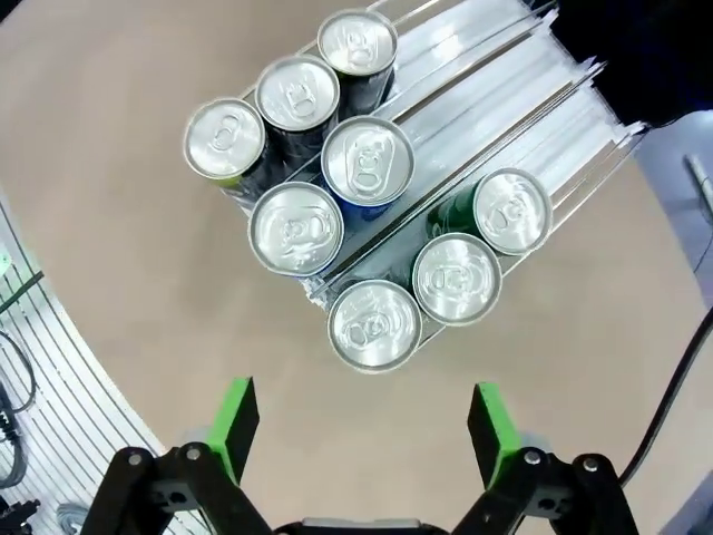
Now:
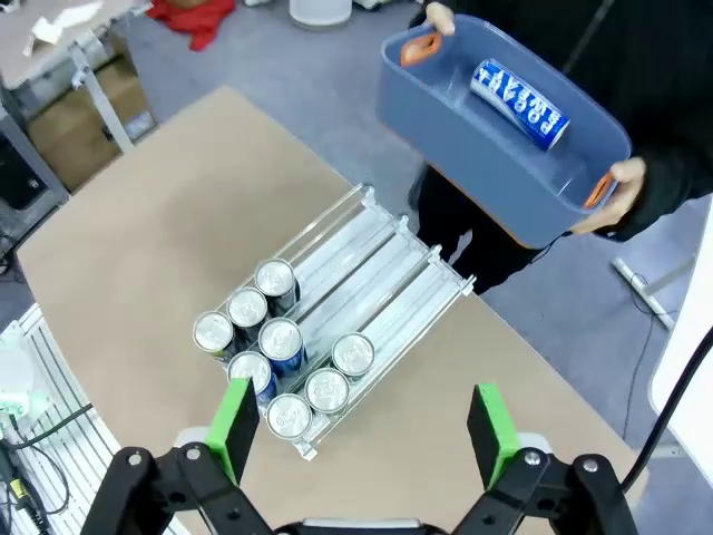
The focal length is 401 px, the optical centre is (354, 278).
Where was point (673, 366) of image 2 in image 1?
out of view
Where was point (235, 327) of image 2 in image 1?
[271, 130]
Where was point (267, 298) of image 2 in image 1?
[341, 78]
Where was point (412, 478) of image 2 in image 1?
[516, 408]
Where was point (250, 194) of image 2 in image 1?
out of view
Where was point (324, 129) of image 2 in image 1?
out of view
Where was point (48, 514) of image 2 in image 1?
[15, 412]
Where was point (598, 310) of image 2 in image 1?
[666, 205]
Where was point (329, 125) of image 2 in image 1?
out of view
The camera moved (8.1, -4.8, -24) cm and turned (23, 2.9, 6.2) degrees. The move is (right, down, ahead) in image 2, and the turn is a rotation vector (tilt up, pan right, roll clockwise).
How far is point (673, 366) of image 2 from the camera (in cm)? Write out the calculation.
Same point in image 1: out of view, so can't triangulate
Depth ≈ 63.3 cm
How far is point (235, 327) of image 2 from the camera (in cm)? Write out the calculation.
Same point in image 1: (271, 130)
Lens distortion: too large to triangulate
Depth ≈ 49.4 cm
